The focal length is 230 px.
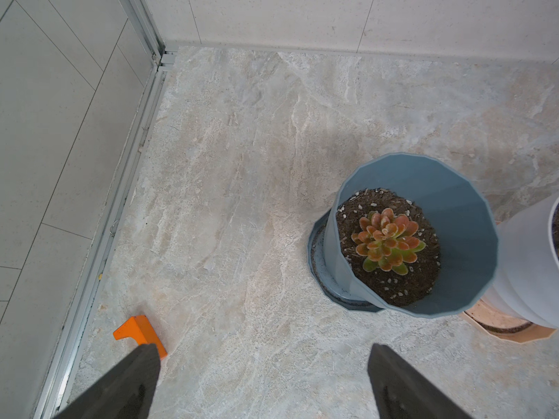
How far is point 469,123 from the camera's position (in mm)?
401

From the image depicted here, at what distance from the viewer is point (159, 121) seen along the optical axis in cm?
39.8

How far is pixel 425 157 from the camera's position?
0.234 metres

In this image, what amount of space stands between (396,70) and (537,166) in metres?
0.251

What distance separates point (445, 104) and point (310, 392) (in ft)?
1.500

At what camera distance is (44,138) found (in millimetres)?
289

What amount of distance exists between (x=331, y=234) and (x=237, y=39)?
431mm

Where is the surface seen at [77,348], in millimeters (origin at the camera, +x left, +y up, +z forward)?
(284, -182, 301)

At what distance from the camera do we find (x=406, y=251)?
238 millimetres

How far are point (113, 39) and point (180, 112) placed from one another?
0.499 ft

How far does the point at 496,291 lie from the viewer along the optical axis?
0.872 feet

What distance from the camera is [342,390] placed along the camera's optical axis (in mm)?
277

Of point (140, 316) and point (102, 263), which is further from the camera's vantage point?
point (102, 263)

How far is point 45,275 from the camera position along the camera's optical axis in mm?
298

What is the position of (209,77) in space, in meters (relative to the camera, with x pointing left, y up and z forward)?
(0.129, 0.224, 0.428)

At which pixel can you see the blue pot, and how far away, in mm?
[464,235], 239 mm

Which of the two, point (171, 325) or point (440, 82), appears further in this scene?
point (440, 82)

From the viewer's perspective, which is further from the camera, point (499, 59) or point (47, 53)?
point (499, 59)
